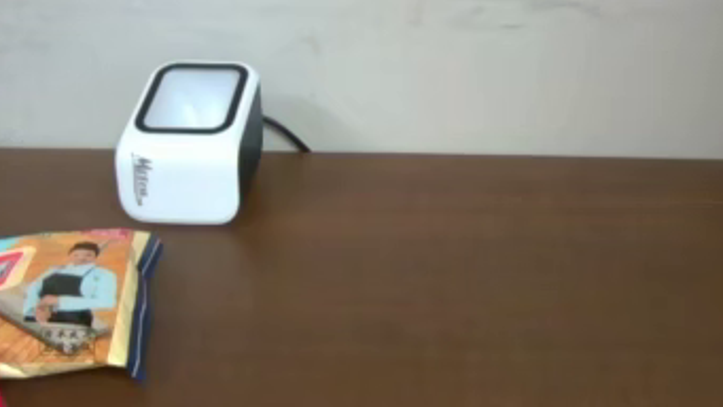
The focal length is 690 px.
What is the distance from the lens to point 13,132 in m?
0.655

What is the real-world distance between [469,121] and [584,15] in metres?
0.130

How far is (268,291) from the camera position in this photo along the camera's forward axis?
438 mm

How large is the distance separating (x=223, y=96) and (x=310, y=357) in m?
0.241

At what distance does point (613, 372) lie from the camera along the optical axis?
1.188 feet

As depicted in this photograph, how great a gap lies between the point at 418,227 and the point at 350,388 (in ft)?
0.589

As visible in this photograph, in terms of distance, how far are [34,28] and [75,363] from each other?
0.373m

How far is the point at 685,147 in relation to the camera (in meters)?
0.615

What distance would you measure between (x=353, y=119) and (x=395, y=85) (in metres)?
0.049

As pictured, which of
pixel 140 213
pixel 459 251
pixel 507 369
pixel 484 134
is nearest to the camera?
pixel 507 369

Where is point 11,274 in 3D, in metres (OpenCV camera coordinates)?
(-0.192, 0.039, 0.384)

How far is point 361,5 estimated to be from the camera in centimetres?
58.0

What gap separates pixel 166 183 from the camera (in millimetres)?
501

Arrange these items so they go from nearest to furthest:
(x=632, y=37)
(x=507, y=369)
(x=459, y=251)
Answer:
(x=507, y=369) < (x=459, y=251) < (x=632, y=37)

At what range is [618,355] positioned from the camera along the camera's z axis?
37.5 cm

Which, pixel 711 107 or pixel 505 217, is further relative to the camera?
pixel 711 107

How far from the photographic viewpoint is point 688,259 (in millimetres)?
463

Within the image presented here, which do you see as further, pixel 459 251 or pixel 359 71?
pixel 359 71

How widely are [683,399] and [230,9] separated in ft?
1.488

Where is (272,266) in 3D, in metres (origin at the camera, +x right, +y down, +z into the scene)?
(-0.059, 0.042, 0.464)

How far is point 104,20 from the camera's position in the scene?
1.971 feet

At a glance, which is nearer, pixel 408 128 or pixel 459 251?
pixel 459 251

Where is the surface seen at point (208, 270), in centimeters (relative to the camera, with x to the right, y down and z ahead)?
(-10.1, 4.5, 46.3)
